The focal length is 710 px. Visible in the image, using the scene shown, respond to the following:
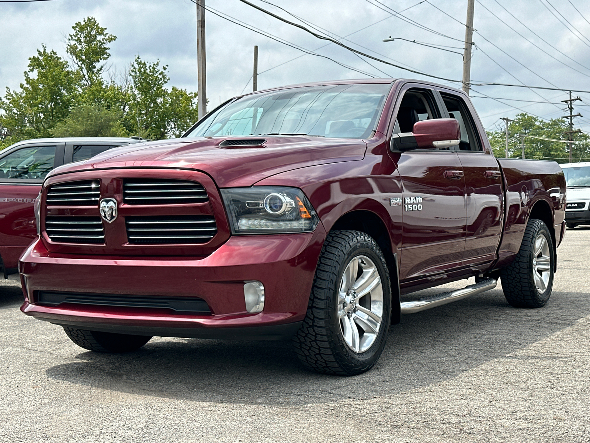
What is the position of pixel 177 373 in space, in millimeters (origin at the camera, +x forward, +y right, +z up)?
(4410, -728, -942)

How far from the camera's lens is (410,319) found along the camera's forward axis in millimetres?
6469

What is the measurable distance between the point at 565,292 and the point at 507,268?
1660mm

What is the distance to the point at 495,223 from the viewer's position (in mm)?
6207

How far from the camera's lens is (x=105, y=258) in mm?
4020

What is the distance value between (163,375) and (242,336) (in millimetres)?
833

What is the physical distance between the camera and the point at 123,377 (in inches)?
171

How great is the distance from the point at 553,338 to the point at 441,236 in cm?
120

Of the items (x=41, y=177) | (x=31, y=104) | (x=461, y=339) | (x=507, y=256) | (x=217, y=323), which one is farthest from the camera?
(x=31, y=104)

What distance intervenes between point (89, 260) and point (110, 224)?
0.81 ft

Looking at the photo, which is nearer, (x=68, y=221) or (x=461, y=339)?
(x=68, y=221)

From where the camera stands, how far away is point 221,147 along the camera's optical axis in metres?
4.29

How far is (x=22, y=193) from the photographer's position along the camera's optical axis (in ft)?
26.3

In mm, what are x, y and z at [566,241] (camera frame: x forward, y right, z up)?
(16922, 6482, -480)

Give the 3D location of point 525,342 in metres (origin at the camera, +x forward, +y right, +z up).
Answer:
(5.31, 1.73, -0.90)

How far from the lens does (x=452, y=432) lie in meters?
3.25

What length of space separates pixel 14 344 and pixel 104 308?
5.94 feet

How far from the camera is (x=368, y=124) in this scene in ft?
16.4

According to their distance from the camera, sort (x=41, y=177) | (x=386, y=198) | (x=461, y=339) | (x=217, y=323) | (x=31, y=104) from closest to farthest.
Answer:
(x=217, y=323) < (x=386, y=198) < (x=461, y=339) < (x=41, y=177) < (x=31, y=104)

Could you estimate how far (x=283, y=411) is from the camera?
3.57m

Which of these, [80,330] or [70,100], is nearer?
[80,330]

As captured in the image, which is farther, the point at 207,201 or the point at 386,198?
the point at 386,198

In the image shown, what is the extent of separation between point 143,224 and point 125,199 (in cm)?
18
